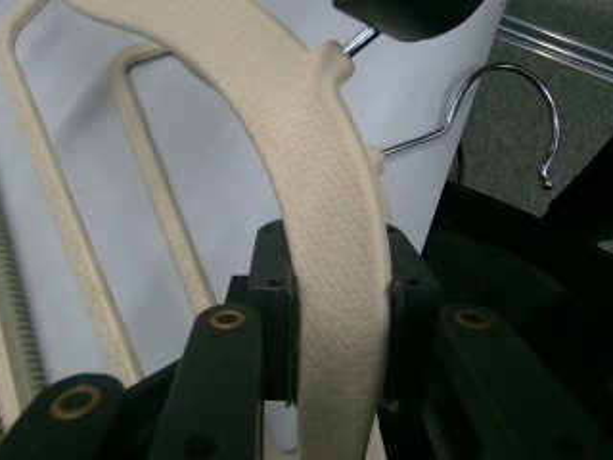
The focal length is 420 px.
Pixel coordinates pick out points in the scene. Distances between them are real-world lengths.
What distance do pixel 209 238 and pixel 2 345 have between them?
6.4cm

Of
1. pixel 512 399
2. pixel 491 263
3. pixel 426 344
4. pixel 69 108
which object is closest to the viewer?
pixel 512 399

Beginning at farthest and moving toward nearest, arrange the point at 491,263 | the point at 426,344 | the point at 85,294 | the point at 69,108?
the point at 491,263, the point at 69,108, the point at 85,294, the point at 426,344

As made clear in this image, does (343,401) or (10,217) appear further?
(10,217)

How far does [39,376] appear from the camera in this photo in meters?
0.11

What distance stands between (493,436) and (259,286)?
0.04m

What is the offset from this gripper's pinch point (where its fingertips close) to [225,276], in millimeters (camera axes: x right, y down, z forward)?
(-29, 8, 13)

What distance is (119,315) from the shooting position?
11.9 cm

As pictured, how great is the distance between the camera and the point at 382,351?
0.07 metres

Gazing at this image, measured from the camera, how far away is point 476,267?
24.1 centimetres

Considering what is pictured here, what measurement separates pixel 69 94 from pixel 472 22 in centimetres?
15.9

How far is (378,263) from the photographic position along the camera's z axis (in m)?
0.07

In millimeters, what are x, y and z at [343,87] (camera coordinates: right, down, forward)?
(14, -53, 154)

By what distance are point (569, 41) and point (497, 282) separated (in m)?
0.86

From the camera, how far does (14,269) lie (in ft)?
0.39

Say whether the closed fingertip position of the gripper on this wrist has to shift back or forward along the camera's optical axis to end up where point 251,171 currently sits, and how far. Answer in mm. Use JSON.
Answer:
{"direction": "forward", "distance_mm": 26}

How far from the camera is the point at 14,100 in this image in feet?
0.45

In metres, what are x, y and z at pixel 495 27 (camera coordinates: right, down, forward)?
(0.077, -0.083, 0.173)

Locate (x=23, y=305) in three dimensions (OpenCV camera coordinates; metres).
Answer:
(-0.083, 0.022, 0.116)

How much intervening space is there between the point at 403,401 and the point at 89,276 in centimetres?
9.8

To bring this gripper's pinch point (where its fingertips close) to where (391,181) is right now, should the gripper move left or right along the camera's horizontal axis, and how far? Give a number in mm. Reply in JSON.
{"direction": "right", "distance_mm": 25}

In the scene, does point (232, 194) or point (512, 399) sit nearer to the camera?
point (512, 399)

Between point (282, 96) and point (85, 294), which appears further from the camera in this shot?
point (85, 294)

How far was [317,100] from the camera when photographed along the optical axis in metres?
0.07

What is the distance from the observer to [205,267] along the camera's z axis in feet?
0.41

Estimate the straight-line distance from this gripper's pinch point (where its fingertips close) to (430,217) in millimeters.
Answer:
47

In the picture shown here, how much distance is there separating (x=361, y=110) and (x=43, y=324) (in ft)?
0.41
